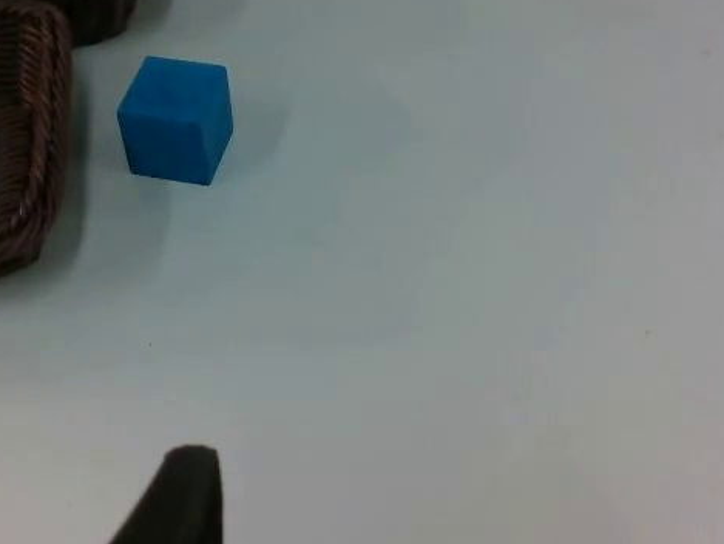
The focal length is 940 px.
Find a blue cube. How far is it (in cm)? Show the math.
Pixel: (175, 112)
Edge pixels: (167, 177), (183, 63)
Size in the image = sqrt((183 - 167)^2 + (177 - 63)^2) = 115 px
Real size: about 6.5 cm
Depth = focal length * real size / size in the image = 940 * 6.5 / 115 = 53.1 cm
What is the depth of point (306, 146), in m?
0.553
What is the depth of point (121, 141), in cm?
56.7
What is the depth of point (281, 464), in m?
0.423
